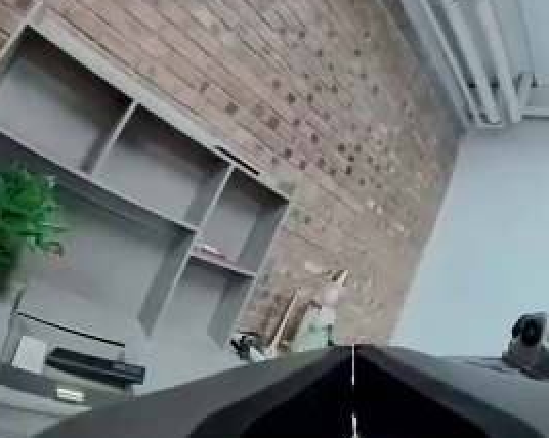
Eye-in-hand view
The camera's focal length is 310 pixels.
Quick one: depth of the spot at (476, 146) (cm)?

about 199 centimetres

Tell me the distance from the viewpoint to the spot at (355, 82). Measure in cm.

about 130 centimetres

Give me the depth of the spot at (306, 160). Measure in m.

about 1.23 metres

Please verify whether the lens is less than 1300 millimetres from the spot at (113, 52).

yep

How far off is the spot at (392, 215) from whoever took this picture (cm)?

about 167 centimetres

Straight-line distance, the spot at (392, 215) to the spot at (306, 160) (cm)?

about 73 centimetres

